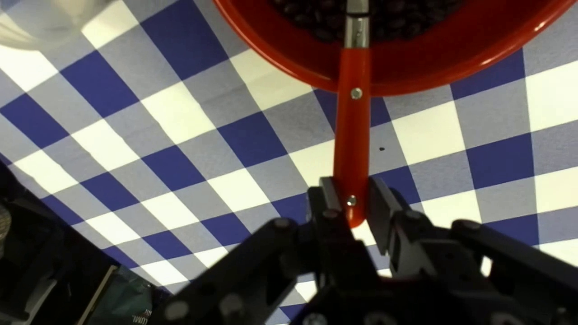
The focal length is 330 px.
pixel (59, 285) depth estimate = 142 cm
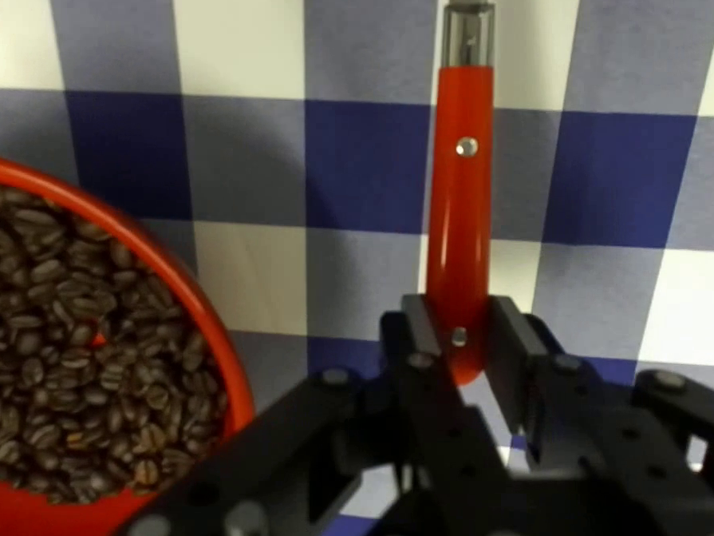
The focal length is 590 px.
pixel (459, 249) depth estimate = 16 cm
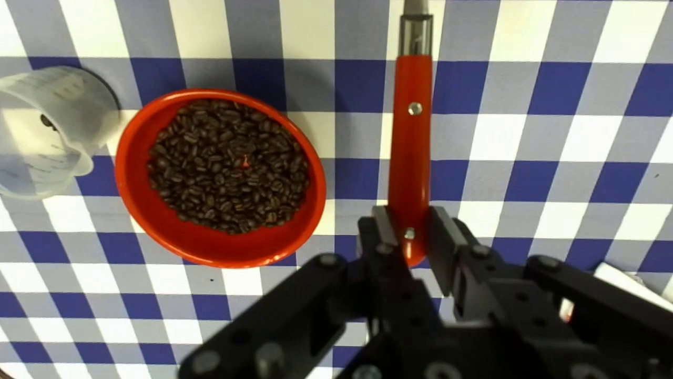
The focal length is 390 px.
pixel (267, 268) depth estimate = 42 cm
